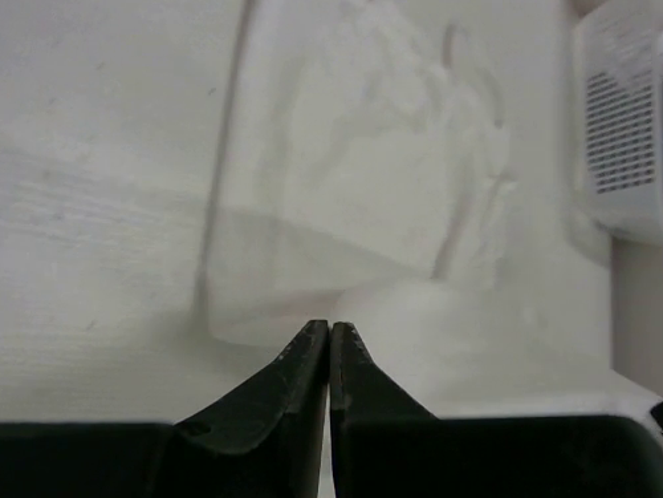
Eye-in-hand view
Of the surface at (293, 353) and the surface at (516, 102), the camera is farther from the surface at (516, 102).
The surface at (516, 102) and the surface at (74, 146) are 46.1 cm apart.
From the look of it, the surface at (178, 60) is 25.4 cm from the camera.
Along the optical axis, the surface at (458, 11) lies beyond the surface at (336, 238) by 14.2 cm.
